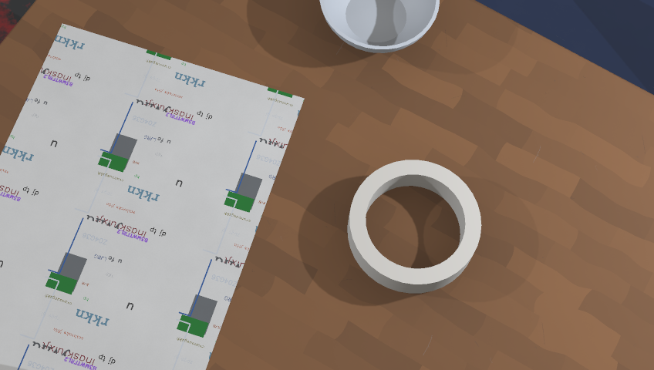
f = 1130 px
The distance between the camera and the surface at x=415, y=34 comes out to ninety-two centimetres.
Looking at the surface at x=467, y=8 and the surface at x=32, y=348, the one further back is the surface at x=467, y=8.
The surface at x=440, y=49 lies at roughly ninety-four centimetres from the camera.
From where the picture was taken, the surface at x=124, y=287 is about eighty-five centimetres away.
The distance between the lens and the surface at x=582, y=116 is ninety-two centimetres.
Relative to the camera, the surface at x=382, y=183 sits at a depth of eighty-six centimetres.
